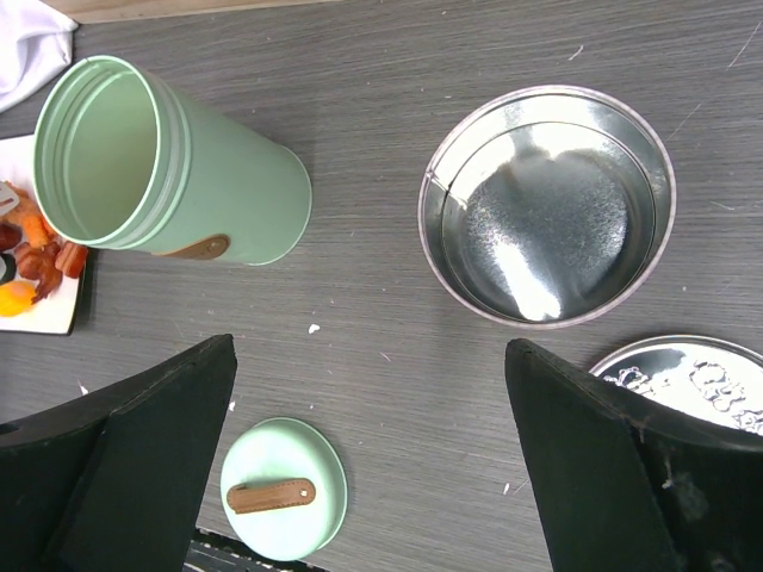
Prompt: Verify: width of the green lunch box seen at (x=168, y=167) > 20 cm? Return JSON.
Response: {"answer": false}

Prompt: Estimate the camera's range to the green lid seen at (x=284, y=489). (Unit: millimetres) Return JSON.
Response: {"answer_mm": 351}

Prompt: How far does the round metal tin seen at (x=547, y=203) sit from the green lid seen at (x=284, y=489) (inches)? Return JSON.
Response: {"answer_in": 11.0}

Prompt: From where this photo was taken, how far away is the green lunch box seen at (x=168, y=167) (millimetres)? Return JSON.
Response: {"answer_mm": 247}

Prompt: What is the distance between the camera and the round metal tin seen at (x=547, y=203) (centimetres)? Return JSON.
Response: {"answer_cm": 30.9}

